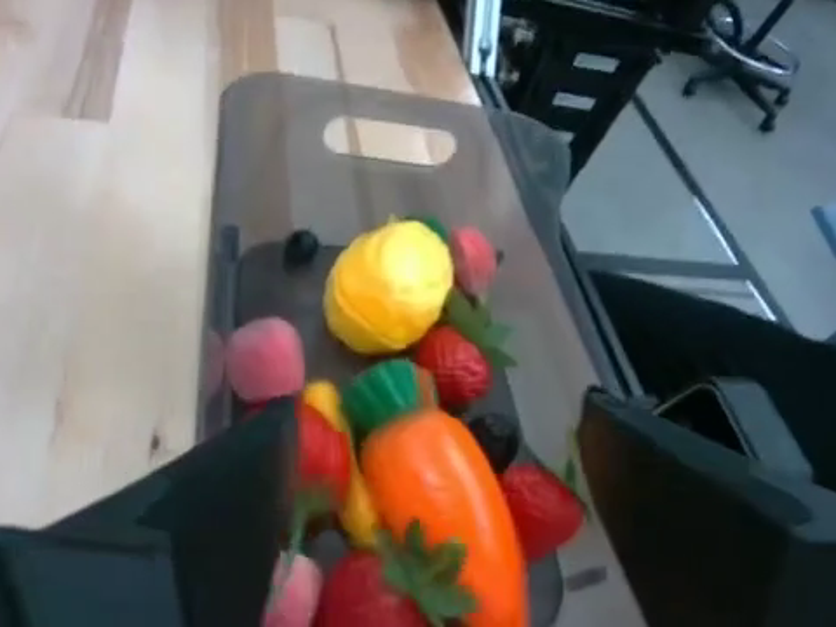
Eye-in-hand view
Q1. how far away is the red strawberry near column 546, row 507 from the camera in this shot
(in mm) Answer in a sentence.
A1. The red strawberry near column 546, row 507 sits about 185 mm away.

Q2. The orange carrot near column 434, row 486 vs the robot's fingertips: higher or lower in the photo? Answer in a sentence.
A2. The orange carrot near column 434, row 486 is lower in the photo.

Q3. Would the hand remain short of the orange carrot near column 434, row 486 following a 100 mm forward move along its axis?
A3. nope

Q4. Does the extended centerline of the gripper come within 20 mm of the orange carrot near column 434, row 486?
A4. nope

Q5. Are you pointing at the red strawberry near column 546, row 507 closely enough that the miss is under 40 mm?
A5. nope

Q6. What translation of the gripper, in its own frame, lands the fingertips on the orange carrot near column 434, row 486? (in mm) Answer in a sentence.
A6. The gripper should go 5 mm right, 52 mm down and 48 mm forward.

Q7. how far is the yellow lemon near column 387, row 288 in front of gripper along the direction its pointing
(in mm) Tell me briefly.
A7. Around 103 mm forward.

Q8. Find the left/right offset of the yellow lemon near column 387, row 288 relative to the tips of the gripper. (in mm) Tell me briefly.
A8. It comes to 9 mm left.

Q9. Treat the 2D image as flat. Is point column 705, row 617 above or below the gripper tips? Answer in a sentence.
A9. In the 2D image, point column 705, row 617 is below the gripper tips.

